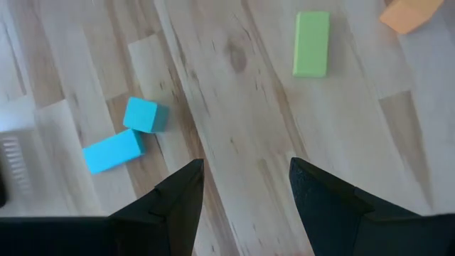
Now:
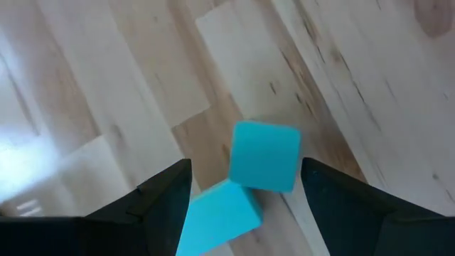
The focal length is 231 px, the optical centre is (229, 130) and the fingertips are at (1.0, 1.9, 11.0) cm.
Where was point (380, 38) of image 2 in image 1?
[214, 69]
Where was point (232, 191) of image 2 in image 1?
[128, 133]
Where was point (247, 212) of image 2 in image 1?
[134, 145]
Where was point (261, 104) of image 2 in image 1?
[154, 93]
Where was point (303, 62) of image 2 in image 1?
[177, 75]
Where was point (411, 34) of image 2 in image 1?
[228, 70]
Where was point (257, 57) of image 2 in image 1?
[155, 69]
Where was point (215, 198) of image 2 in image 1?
[120, 136]
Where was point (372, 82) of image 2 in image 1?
[208, 90]
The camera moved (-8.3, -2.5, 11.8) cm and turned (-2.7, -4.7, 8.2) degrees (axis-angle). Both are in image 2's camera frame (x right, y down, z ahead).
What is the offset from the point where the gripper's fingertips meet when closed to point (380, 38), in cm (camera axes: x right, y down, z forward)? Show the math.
Same point in image 1: (214, 69)
Lens distortion: small
Without the rotation = (214, 69) rotated by (2.7, 4.7, -8.2) degrees = (223, 59)
Parallax in x = 223 - 380 = -157 px
Pixels from centre = 223 - 229 = -6 px
Depth = (focal length * move right - pixels from centre * move ahead) / parallax = (231 * (-8.3) - (-6) * 11.8) / (-157) = (-1917.3 - (-70.8)) / (-157) = -1846.5 / (-157) = 11.8 cm
Right of the camera = (x - centre x) * depth / focal length = (380 - 229) * 11.8 / 231 = 7.7 cm
Down from the camera = (y - centre y) * depth / focal length = (38 - 130) * 11.8 / 231 = -4.7 cm
Offset = (right, down, depth) - fingertips = (7.7, -4.7, 11.8) - (1.0, 1.9, 11.0) = (6.7, -6.6, 0.8) cm
Would the fingertips close on that exact spot? no
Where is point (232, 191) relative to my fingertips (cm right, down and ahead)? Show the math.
Same point in image 1: (128, 133)
Lens distortion: small
Without the rotation = (128, 133) rotated by (2.7, 4.7, -8.2) degrees = (150, 135)
Parallax in x = 150 - 232 = -82 px
Pixels from centre = 150 - 229 = -79 px
Depth = (focal length * move right - pixels from centre * move ahead) / parallax = (231 * (-8.3) - (-79) * 11.8) / (-82) = (-1917.3 - (-932.2)) / (-82) = -985.1 / (-82) = 12.0 cm
Right of the camera = (x - centre x) * depth / focal length = (232 - 229) * 12.0 / 231 = 0.2 cm
Down from the camera = (y - centre y) * depth / focal length = (191 - 130) * 12.0 / 231 = 3.2 cm
Offset = (right, down, depth) - fingertips = (0.2, 3.2, 12.0) - (1.0, 1.9, 11.0) = (-0.8, 1.3, 1.0) cm
Would the fingertips close on that exact spot? maybe
